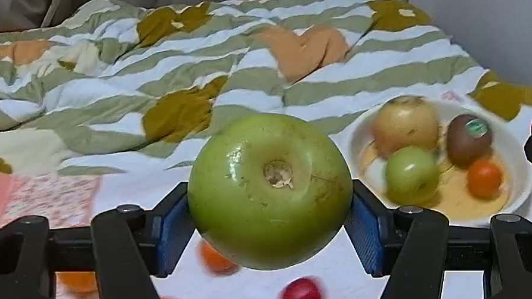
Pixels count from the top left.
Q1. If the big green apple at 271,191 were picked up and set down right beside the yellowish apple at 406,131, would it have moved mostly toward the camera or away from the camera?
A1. away from the camera

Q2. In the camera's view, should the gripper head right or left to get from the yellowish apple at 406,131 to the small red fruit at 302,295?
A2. left

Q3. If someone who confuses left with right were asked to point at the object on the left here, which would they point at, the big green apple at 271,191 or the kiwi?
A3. the kiwi

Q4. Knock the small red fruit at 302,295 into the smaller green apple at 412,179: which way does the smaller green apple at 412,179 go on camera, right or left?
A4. right

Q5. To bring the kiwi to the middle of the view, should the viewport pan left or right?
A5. right

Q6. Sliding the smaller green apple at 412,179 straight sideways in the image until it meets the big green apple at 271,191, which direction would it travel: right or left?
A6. left

